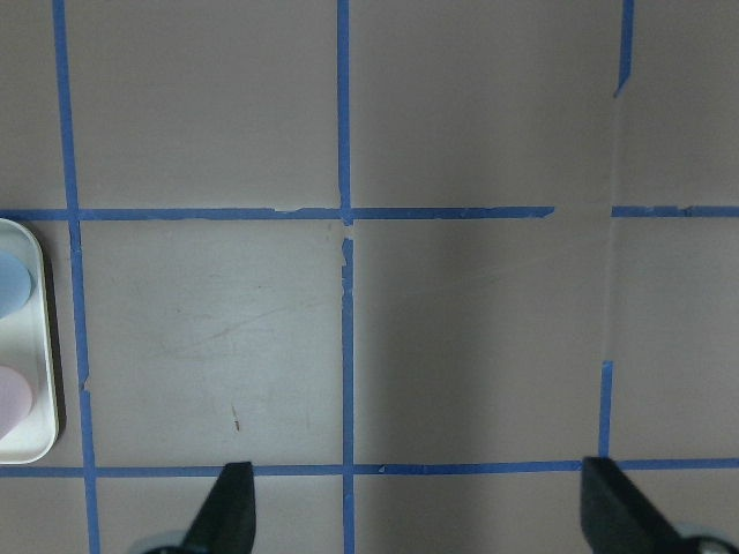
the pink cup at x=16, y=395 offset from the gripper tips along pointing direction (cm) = 29.0
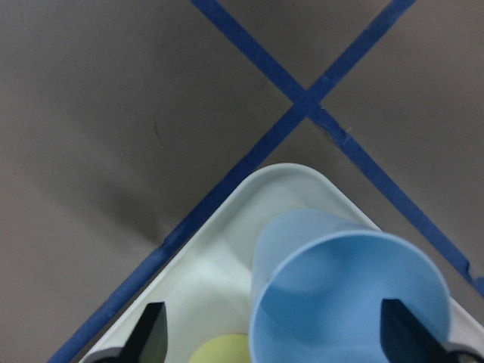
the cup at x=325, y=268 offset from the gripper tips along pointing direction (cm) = 4.5
